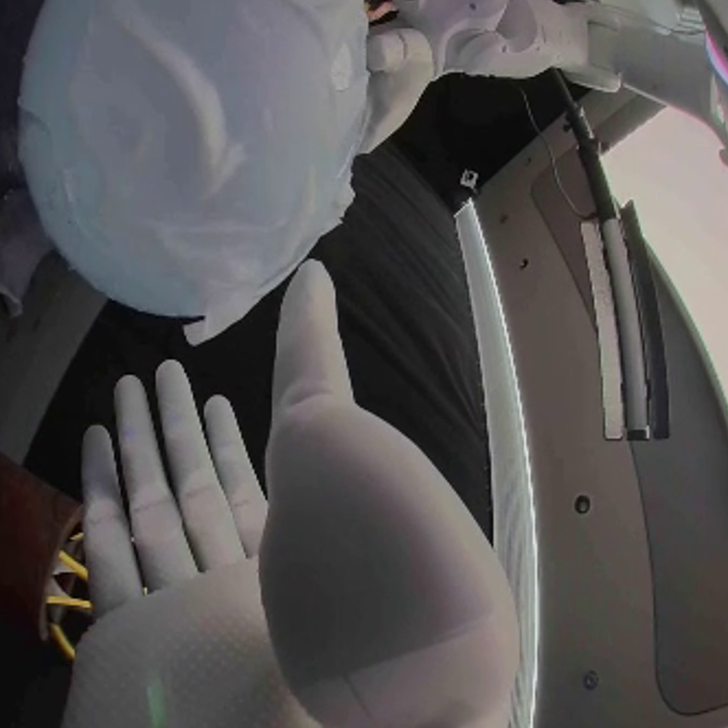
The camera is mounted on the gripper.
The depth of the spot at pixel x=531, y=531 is 112 cm.
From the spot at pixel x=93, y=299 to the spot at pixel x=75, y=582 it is 24 cm.
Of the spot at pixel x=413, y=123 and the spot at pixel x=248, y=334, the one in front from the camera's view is the spot at pixel x=248, y=334.
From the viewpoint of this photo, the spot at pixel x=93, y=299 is 24 cm away.
